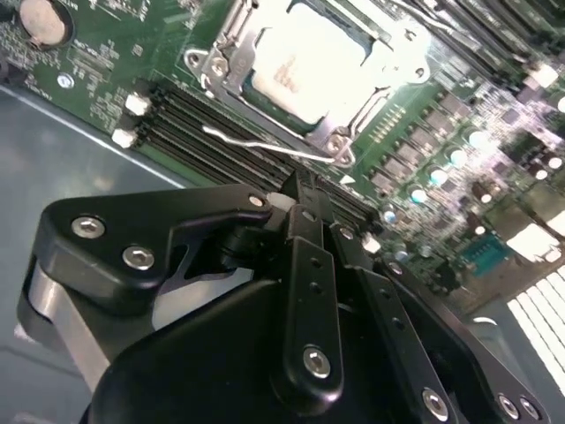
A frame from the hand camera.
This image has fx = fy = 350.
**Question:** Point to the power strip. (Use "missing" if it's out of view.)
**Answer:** missing

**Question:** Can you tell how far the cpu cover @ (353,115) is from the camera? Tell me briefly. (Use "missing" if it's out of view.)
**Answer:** Maybe 6.9 inches.

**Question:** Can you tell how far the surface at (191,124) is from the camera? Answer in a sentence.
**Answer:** Its depth is about 7.3 inches.

